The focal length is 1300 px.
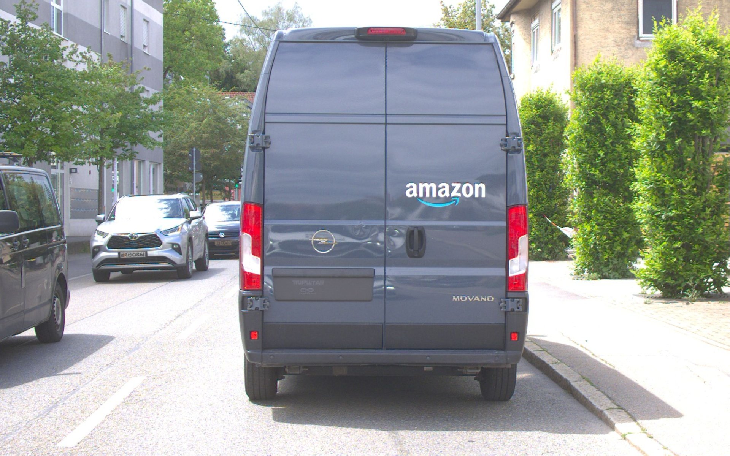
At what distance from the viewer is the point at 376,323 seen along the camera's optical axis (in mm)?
8702

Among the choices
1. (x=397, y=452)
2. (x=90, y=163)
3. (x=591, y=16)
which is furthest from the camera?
(x=90, y=163)

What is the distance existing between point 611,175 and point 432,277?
13642 millimetres

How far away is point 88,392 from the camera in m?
10.3

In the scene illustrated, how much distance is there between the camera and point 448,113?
8734 millimetres

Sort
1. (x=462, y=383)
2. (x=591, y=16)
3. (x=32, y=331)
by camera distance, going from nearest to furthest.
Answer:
1. (x=462, y=383)
2. (x=32, y=331)
3. (x=591, y=16)

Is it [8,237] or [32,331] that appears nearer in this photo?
[8,237]

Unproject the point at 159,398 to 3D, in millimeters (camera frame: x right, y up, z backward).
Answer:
(-1569, -1345, -10062)

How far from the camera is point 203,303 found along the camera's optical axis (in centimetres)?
1947

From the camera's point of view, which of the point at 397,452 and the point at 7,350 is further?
the point at 7,350

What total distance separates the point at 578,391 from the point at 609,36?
2702 centimetres

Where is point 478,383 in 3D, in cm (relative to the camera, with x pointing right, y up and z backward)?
(79, -109, -885)

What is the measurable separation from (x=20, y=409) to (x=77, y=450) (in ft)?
6.00

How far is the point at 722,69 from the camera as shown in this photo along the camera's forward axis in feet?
55.2

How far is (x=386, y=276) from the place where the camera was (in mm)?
8707

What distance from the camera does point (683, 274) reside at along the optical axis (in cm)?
1711

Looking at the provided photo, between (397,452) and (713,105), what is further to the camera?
(713,105)

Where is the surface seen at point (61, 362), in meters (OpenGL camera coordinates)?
(-2.87, -1.32, -12.42)

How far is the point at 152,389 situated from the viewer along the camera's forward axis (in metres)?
10.5

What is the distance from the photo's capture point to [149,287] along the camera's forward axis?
79.4 feet

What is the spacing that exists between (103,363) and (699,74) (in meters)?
8.92

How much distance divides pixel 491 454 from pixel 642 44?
96.5 feet

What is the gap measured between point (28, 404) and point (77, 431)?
52.7 inches
